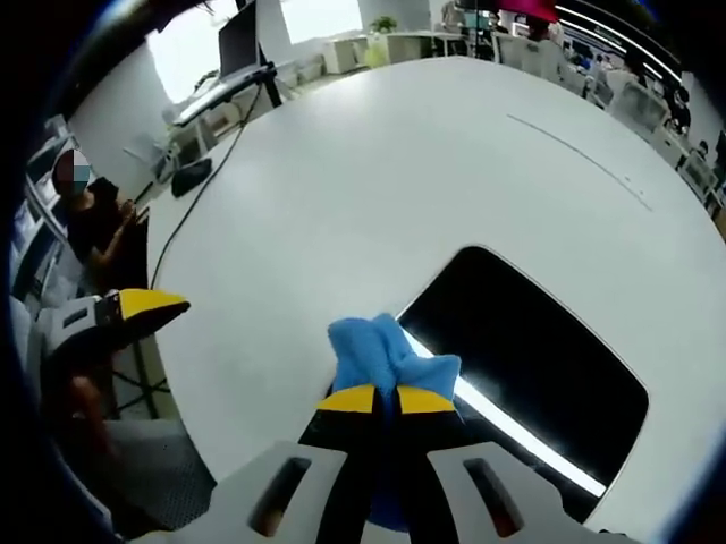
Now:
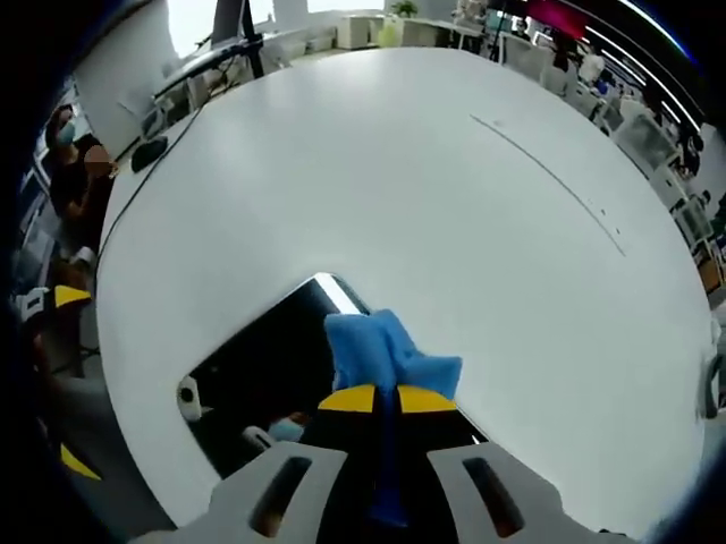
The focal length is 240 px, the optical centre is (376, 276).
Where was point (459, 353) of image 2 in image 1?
[579, 290]
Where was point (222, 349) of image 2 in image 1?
hidden
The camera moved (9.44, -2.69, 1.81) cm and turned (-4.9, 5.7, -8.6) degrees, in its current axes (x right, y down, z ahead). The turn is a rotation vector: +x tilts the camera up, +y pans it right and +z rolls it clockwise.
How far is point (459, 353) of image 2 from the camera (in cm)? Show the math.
Match in image 1: (579, 290)
Lens distortion: too large to triangulate
Depth by eye: about 14.2 cm
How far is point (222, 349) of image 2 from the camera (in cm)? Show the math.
Match in image 1: hidden, so can't triangulate
Depth by eye: about 13.2 cm
